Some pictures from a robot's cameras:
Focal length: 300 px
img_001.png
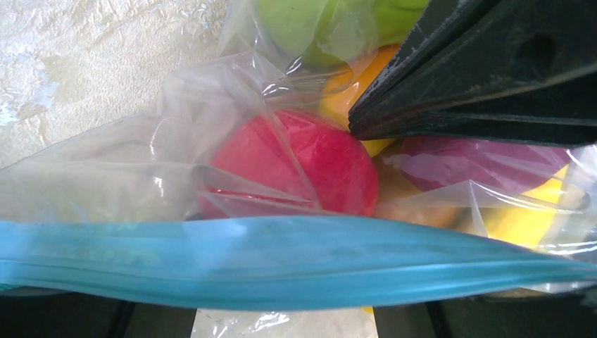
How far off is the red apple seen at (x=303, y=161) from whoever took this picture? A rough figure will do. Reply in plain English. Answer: That's 116 mm.
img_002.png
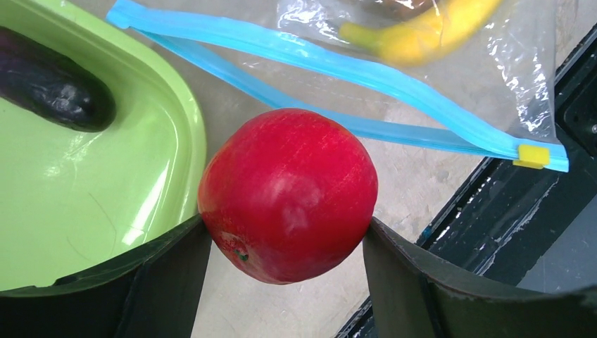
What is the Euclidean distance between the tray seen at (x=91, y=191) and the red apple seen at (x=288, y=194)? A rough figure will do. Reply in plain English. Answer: The distance is about 211 mm.
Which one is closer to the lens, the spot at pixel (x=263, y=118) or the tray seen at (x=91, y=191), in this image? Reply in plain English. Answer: The spot at pixel (x=263, y=118), by the look of it.
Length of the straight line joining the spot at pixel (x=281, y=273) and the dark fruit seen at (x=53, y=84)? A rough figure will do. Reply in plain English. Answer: Straight line: 193 mm.
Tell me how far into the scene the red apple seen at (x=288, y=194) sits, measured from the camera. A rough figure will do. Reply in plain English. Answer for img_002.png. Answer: That's 109 mm.
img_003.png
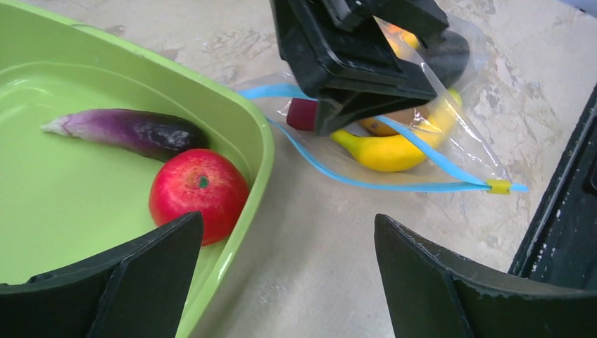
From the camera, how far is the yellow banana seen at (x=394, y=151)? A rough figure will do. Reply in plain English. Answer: Roughly 289 mm from the viewpoint.
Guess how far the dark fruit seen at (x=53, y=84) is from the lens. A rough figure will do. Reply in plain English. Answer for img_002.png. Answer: Roughly 192 mm.
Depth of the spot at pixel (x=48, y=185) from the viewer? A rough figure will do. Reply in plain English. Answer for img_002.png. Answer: 236 mm, roughly.
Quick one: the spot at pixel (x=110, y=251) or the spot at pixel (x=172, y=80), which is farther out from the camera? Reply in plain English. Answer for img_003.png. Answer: The spot at pixel (x=172, y=80) sits farther back.
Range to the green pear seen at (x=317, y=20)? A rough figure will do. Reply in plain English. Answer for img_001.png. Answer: About 147 mm from the camera.
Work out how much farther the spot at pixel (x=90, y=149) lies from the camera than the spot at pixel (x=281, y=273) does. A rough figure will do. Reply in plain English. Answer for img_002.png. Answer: My estimate is 119 mm.
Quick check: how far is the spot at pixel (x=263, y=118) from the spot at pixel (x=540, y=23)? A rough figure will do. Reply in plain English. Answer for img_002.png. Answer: Looks like 311 mm.
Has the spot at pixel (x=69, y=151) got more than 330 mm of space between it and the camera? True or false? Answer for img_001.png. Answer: false
